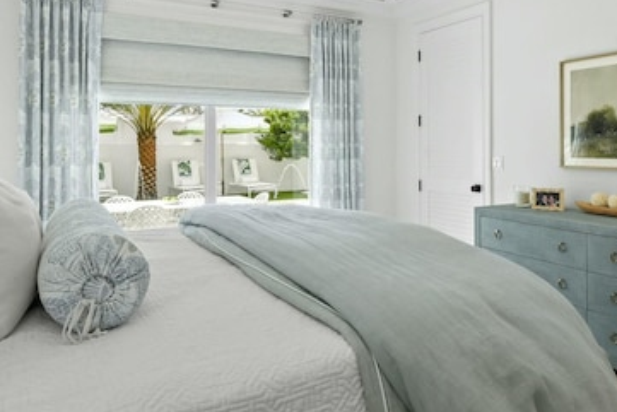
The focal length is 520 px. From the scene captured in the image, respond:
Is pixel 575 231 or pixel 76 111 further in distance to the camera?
pixel 76 111

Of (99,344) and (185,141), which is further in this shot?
(185,141)

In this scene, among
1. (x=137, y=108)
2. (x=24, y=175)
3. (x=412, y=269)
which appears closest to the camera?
(x=412, y=269)

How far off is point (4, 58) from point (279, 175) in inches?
90.7

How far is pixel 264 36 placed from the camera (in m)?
4.20

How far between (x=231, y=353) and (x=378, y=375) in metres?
0.29

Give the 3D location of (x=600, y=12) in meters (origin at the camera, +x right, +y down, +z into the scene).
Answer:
(1.81, -1.20, 3.15)

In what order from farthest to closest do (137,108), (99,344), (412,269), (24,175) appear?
(137,108)
(24,175)
(412,269)
(99,344)

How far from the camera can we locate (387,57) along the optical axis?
4747 mm

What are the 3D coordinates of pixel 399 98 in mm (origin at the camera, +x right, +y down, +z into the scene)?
(842, -1016, 4789)

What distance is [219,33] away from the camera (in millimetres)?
4023

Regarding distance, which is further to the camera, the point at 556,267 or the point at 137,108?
the point at 137,108

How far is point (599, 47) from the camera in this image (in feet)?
10.4

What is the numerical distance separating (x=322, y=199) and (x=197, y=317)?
3326 millimetres

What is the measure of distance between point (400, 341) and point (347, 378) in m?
0.13

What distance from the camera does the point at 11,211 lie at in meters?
1.16

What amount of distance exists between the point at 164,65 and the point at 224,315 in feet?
10.1

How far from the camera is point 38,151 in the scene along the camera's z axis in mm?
3377

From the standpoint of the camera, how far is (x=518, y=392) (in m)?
1.08

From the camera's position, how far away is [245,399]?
2.99ft

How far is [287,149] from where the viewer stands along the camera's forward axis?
15.2ft

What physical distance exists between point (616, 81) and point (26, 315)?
328 centimetres

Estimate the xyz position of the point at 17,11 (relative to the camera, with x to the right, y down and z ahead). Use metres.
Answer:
(-1.95, -1.31, 3.34)
